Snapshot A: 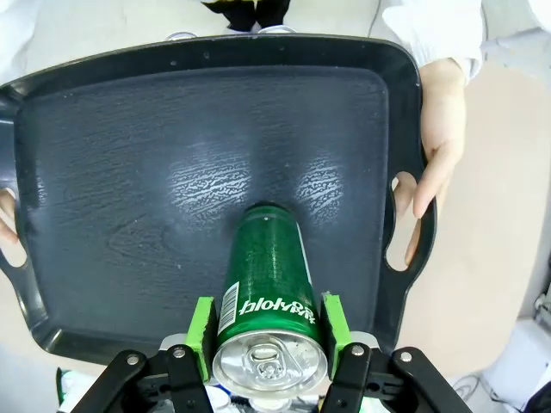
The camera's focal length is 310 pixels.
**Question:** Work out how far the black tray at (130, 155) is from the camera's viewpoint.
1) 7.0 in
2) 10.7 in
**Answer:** 2

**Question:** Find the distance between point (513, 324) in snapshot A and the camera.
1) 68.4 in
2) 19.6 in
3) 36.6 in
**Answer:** 2

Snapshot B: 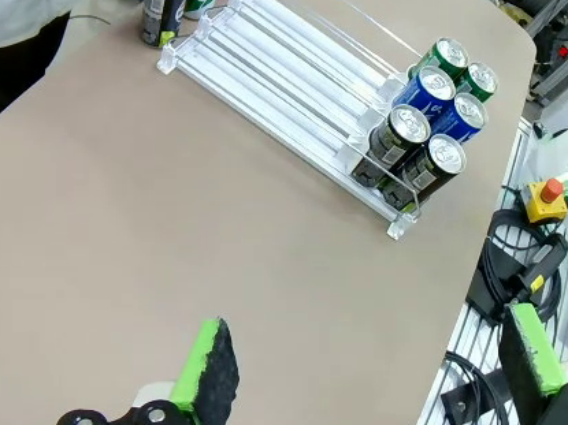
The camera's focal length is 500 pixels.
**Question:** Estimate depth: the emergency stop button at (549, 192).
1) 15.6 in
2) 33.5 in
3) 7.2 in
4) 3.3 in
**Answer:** 2

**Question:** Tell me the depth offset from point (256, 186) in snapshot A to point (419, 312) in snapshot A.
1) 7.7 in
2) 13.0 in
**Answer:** 1

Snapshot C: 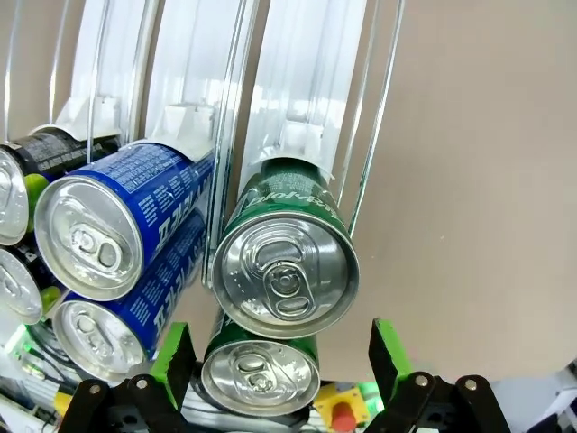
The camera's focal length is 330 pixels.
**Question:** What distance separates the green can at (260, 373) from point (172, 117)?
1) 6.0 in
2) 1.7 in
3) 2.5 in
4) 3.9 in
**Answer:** 1

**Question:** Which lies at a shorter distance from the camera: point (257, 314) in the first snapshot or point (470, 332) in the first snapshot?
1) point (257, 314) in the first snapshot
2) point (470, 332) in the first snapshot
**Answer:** 1

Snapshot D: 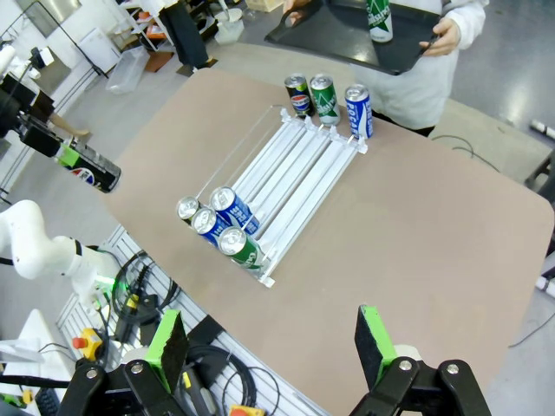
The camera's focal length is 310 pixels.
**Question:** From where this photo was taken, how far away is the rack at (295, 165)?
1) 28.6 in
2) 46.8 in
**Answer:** 1

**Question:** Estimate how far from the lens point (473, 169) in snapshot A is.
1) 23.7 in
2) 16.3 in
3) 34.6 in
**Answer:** 2

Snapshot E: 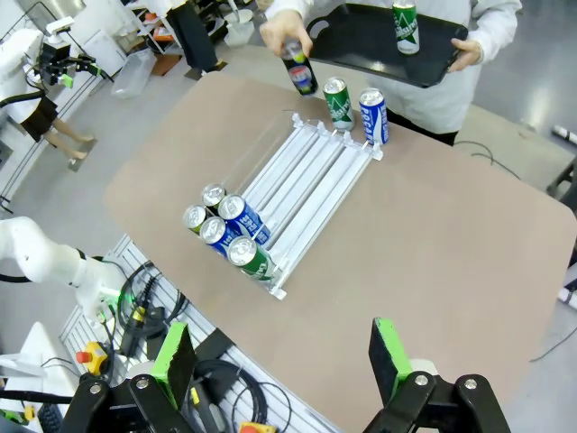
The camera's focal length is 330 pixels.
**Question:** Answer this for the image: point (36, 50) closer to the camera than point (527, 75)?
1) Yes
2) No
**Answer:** 1

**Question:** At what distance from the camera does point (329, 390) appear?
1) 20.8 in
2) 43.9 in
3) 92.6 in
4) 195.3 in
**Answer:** 1

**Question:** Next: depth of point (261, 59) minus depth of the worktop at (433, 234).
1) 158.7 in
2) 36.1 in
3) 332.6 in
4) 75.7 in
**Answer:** 4

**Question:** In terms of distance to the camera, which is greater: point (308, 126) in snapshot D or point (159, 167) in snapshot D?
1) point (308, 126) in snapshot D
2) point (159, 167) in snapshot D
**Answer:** 2

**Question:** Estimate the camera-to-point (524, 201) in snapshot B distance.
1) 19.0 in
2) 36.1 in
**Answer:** 2

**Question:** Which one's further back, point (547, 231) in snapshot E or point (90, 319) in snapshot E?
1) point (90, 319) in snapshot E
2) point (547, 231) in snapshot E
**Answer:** 1

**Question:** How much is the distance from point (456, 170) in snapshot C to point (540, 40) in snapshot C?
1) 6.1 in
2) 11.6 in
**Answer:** 1

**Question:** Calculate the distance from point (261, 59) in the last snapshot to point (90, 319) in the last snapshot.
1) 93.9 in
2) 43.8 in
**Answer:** 1

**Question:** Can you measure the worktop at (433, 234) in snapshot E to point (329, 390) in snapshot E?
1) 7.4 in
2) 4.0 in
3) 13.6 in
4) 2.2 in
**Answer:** 3

